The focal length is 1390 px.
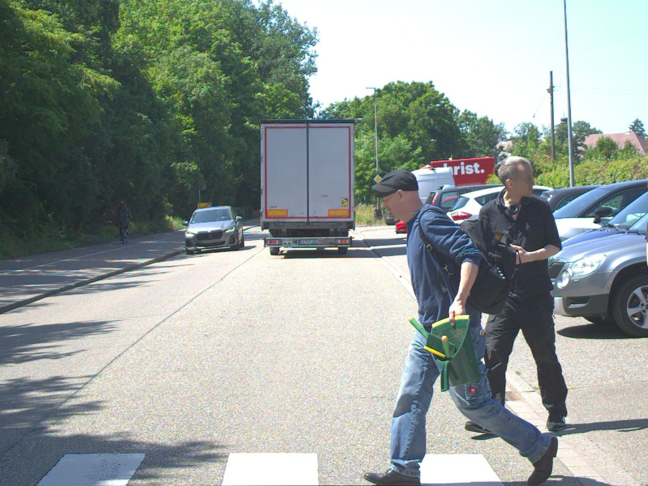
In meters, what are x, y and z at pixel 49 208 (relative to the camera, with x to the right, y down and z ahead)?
(-9.82, -1.21, 49.61)

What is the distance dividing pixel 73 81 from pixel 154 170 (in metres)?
17.6

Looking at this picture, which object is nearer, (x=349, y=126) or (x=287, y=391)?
(x=287, y=391)

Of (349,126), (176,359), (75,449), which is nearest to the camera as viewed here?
(75,449)

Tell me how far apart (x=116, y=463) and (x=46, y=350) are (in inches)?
285

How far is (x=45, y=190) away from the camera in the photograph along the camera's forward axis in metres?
48.7

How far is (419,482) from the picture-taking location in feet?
24.3

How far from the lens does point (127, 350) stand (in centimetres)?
1476

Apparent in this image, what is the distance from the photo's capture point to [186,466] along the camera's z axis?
8303 millimetres

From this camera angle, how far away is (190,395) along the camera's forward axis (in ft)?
36.9

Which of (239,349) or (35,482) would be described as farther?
(239,349)

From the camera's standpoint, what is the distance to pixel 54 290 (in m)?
26.6

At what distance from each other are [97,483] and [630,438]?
11.5 ft

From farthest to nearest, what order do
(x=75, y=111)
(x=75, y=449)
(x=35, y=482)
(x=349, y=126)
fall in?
(x=75, y=111) → (x=349, y=126) → (x=75, y=449) → (x=35, y=482)

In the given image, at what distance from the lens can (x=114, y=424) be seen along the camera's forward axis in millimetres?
9832

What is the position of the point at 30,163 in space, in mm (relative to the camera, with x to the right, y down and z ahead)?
(-9131, -2451, 43095)

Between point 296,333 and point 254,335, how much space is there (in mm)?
523

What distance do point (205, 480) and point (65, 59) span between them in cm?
4355

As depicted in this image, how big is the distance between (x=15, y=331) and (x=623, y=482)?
12.2m

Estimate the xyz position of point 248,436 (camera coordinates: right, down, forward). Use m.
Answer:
(-0.50, 1.28, 9.28)

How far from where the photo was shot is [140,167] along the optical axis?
65.8m

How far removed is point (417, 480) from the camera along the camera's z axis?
7427 mm

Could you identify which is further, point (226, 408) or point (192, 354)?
point (192, 354)
